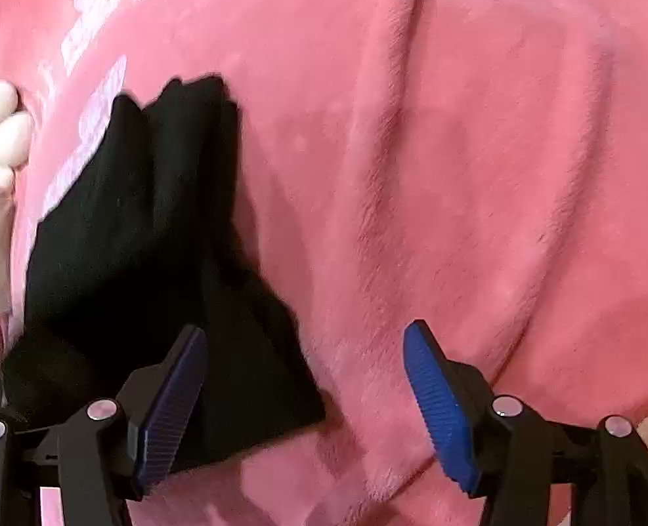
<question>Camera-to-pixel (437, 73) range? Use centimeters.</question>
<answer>I'd say 17.9cm.</answer>
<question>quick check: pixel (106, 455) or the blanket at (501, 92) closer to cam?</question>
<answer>Pixel (106, 455) is closer to the camera.</answer>
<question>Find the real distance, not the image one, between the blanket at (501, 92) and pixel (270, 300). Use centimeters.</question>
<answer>I'd say 14.7cm.</answer>
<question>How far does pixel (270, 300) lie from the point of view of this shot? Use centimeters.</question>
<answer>Around 18.9cm.</answer>
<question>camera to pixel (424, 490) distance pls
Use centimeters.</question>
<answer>Close to 13.9cm.</answer>
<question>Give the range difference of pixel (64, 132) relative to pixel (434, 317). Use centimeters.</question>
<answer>Around 33.4cm deeper.</answer>
